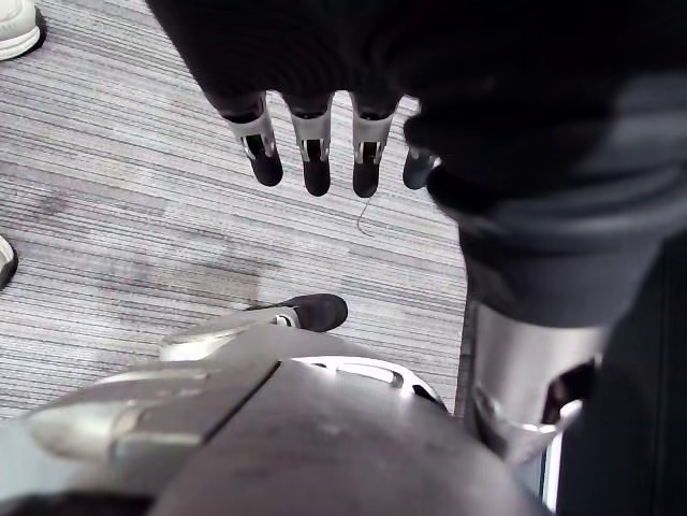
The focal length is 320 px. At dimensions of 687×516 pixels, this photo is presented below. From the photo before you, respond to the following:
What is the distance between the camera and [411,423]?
0.283 feet

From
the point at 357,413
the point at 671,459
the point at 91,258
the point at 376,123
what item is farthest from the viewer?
the point at 671,459

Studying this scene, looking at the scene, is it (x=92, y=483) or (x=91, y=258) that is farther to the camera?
(x=91, y=258)

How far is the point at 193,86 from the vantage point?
1.815ft

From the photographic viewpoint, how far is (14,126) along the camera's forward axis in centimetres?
47.9

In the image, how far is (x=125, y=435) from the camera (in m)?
0.080

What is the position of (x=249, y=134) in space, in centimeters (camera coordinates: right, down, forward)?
(-4.3, -5.6, 13.7)

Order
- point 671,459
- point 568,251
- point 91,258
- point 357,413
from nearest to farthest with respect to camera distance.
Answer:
point 568,251, point 357,413, point 91,258, point 671,459

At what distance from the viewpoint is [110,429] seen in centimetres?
8.3

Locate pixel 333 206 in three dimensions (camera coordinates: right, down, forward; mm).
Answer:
(-36, -113, 605)

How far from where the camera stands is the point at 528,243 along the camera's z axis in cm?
6.2

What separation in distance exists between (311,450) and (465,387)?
2.044 ft

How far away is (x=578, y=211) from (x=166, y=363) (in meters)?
0.142

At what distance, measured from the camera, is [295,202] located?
587mm

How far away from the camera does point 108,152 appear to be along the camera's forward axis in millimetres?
511

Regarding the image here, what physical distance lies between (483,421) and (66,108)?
69.3 cm

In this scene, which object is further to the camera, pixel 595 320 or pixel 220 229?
pixel 220 229

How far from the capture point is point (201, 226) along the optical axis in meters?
0.538

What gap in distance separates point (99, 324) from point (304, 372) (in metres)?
0.525

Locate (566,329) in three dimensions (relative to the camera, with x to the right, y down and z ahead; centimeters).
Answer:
(4.5, 1.3, 6.9)

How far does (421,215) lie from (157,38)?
0.553 m

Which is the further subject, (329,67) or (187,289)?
(187,289)

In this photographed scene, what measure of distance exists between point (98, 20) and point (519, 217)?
74.9 cm
